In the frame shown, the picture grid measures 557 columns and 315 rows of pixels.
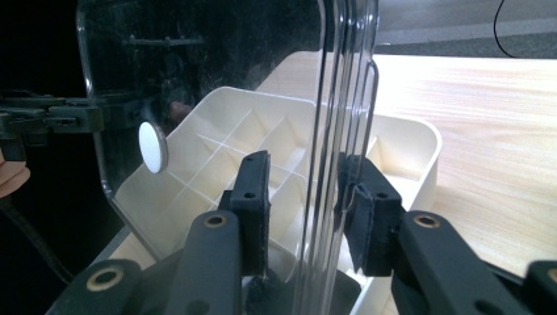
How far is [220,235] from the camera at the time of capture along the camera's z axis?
65 mm

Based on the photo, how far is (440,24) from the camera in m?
1.380

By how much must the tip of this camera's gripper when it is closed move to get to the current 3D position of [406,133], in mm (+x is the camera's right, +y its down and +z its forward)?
(95, -25, 117)

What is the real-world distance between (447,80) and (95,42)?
1.214ft

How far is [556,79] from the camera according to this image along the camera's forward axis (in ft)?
0.888

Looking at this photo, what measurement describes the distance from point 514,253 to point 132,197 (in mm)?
345

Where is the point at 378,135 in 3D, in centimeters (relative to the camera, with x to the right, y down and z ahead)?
(9.0, -1.8, 25.2)

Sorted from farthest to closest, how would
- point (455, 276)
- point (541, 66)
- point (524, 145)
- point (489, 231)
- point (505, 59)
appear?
point (505, 59) > point (541, 66) > point (524, 145) > point (489, 231) > point (455, 276)

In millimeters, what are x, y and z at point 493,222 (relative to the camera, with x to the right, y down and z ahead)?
(168, 52, 221)

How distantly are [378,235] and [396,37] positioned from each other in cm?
164.6

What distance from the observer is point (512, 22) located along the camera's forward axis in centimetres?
116.9

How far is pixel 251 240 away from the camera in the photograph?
0.077 metres

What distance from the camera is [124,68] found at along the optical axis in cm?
27.0

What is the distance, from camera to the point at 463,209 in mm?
235

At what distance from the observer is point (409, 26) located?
1.479 m

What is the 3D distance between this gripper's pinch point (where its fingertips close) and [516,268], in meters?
0.193

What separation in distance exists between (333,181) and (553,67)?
1.097 ft

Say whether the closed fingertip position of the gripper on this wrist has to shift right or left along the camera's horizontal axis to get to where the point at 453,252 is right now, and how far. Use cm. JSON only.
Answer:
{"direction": "right", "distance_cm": 2.8}

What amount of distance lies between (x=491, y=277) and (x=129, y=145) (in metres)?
0.313

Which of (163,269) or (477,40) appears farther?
(477,40)

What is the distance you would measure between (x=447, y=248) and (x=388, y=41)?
5.393 feet

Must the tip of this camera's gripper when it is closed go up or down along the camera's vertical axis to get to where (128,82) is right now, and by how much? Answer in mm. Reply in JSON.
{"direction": "up", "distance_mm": 79}

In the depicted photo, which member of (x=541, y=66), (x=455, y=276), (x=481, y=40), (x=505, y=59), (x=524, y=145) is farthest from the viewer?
(x=481, y=40)

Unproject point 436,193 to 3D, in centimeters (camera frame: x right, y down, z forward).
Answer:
(14.1, 3.3, 25.2)

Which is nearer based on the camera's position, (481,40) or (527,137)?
(527,137)

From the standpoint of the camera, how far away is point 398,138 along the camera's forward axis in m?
0.239
